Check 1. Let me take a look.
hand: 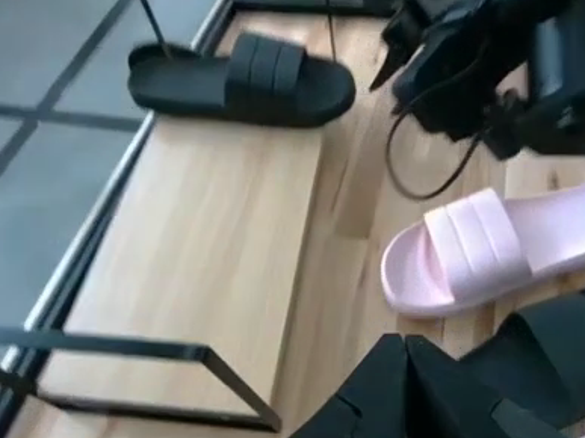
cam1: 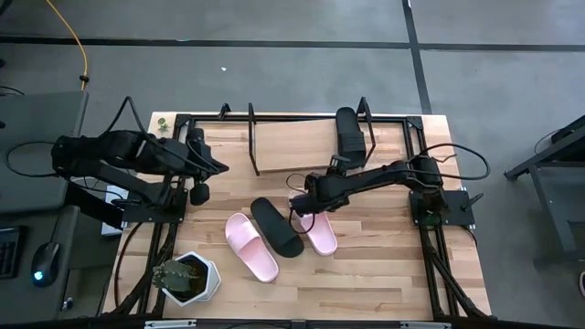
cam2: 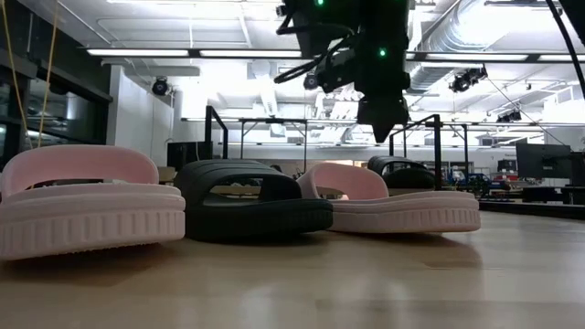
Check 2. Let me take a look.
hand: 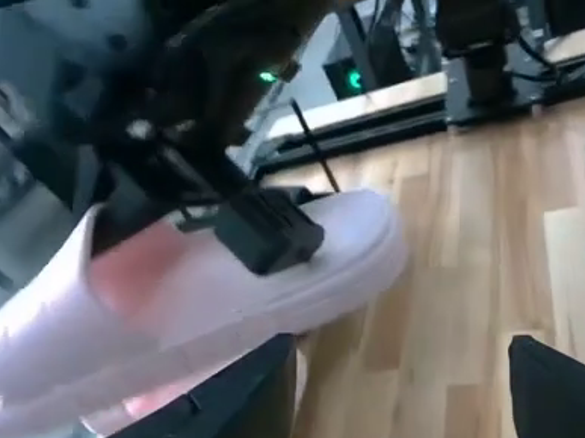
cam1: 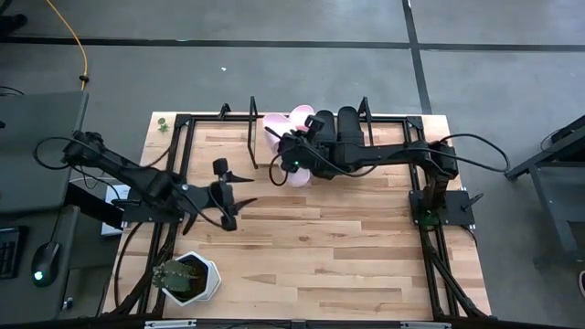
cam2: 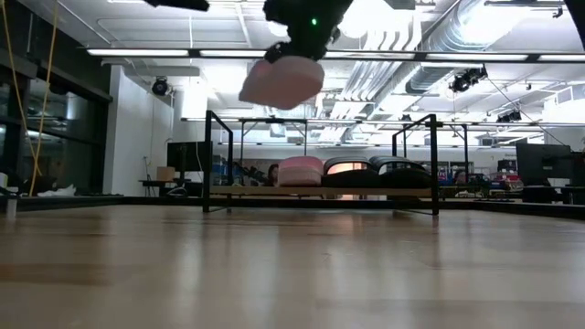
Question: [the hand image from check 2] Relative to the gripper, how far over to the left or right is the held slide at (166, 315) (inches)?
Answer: left by 4.0 inches

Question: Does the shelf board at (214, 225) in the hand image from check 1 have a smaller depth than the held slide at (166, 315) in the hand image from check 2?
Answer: no

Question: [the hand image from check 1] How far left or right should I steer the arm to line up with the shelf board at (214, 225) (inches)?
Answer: left by 6.3 inches

